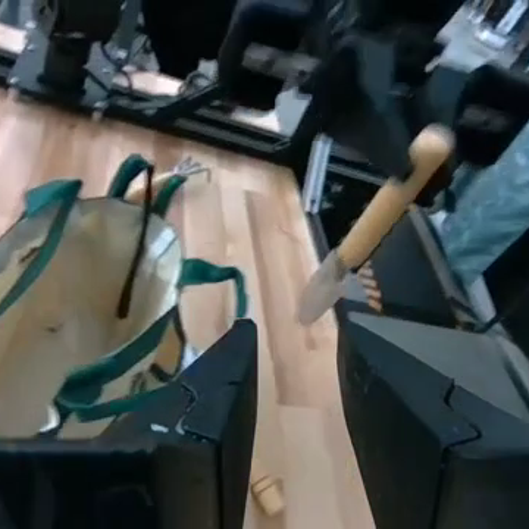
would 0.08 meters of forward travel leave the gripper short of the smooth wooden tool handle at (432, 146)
yes
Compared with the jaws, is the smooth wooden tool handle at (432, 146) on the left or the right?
right
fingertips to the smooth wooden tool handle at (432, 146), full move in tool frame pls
right: 0.074 meters; up: 0.033 meters; forward: 0.136 meters
